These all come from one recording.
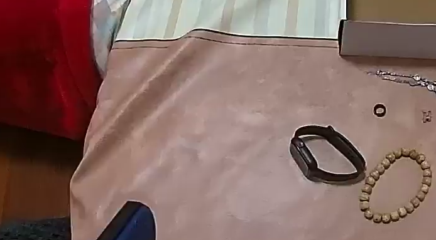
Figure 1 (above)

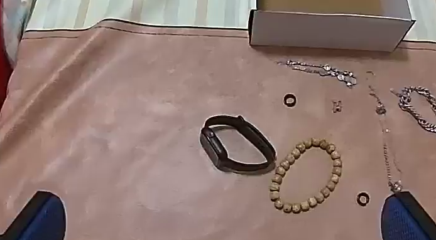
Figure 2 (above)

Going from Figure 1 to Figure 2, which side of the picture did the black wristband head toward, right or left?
left
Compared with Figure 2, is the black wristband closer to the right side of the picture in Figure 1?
yes
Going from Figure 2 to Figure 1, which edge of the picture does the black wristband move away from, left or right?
left
